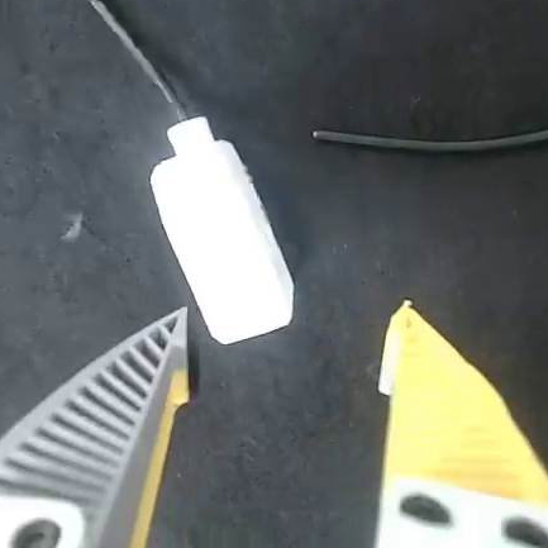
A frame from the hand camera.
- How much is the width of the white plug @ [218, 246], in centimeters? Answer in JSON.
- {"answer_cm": 2.4}
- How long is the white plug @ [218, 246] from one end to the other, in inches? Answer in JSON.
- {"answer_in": 2.2}
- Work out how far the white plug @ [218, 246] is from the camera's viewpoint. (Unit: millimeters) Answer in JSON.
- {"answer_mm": 137}
